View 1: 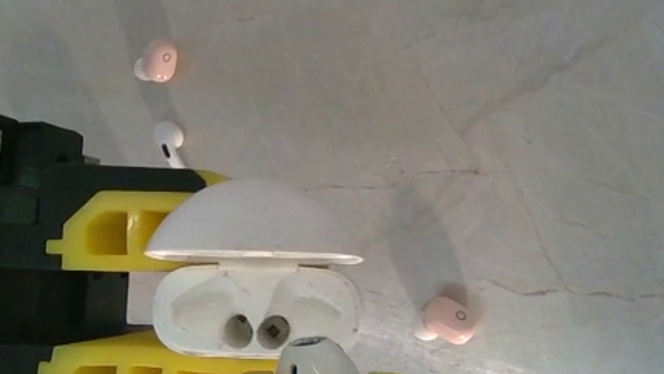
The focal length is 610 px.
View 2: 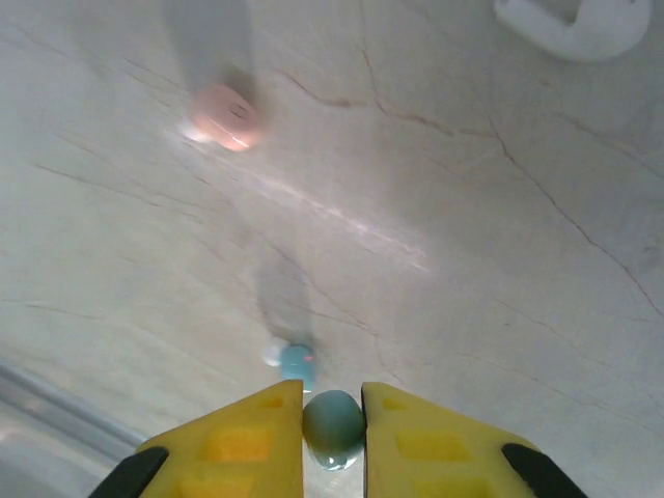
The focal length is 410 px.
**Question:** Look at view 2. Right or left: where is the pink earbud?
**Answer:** left

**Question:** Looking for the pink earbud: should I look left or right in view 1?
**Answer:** right

